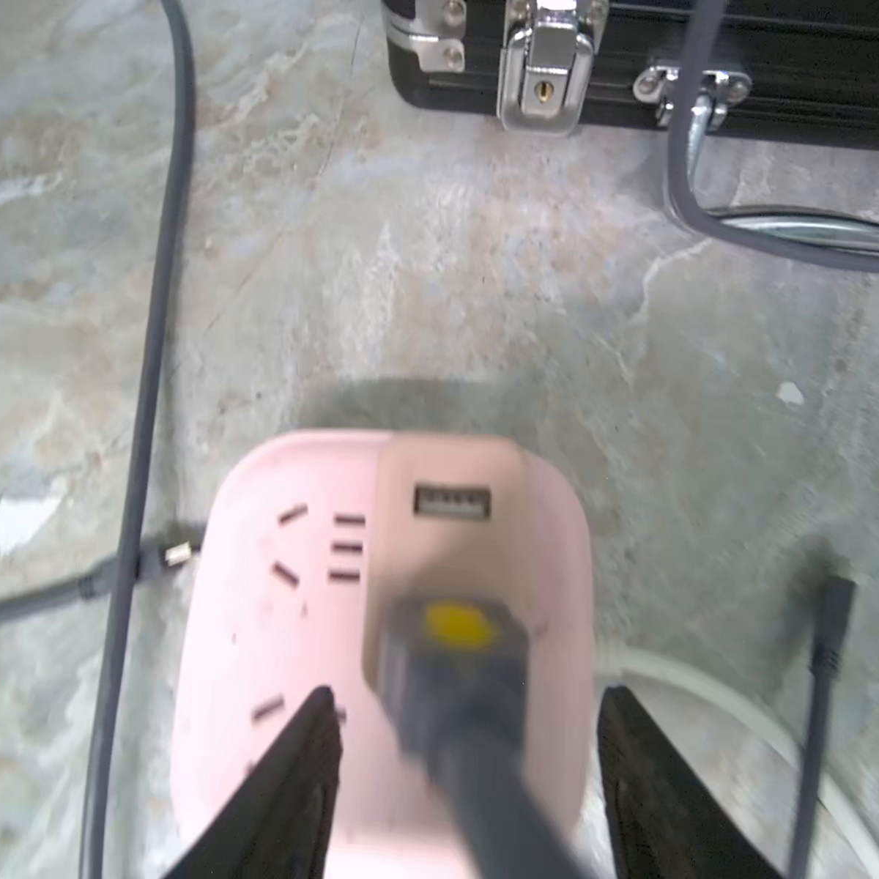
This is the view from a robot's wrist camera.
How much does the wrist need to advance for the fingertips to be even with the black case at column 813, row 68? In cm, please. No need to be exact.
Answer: 12
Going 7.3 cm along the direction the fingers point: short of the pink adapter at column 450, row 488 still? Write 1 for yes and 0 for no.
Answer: 0
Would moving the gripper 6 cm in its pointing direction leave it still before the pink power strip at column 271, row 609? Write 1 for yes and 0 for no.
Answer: 0
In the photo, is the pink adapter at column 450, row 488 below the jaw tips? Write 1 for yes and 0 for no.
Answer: 0
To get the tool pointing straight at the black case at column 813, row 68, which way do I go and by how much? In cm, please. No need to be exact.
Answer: 10 to the right / 11 up
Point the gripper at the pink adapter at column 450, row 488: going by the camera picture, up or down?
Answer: up
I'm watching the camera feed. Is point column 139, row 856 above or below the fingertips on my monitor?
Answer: below
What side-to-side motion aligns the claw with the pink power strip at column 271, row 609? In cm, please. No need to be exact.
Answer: 5 to the left
